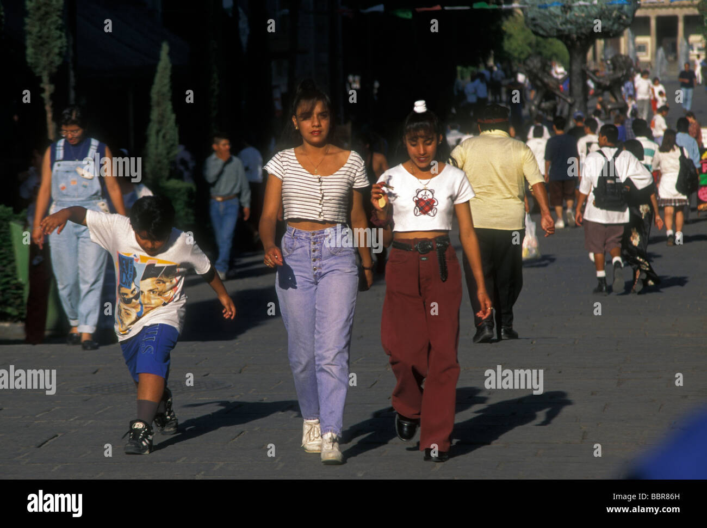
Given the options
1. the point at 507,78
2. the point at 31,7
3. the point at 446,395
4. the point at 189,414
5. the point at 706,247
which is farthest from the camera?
the point at 507,78

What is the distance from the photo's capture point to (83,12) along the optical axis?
19328 millimetres

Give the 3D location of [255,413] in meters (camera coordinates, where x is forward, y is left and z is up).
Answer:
(6.83, 0.57, -0.87)

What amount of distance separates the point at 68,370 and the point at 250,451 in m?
2.86

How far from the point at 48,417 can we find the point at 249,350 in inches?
102

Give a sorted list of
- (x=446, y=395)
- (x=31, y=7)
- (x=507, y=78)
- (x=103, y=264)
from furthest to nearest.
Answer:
(x=507, y=78)
(x=31, y=7)
(x=103, y=264)
(x=446, y=395)

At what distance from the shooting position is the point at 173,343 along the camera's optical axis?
6.04 metres

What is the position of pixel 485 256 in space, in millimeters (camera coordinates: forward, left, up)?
(9266, -1044, 58)

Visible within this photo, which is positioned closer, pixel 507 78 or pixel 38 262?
pixel 38 262

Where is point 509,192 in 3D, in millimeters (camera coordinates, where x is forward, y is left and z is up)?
(9219, -1227, 563)

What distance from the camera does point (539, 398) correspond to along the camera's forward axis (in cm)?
711

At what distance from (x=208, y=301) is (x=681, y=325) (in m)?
4.96

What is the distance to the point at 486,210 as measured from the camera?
364 inches

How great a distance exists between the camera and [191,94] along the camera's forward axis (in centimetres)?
1631

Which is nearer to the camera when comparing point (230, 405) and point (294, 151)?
point (294, 151)

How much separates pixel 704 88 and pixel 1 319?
193 feet

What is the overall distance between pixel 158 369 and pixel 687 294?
748 centimetres

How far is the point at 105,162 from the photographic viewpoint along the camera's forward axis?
894 centimetres

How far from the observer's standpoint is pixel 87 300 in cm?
920

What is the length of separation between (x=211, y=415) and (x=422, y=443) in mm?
1688

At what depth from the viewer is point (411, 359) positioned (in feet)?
19.2

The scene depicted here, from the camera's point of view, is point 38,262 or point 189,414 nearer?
point 189,414

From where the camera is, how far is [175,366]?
8.52 meters
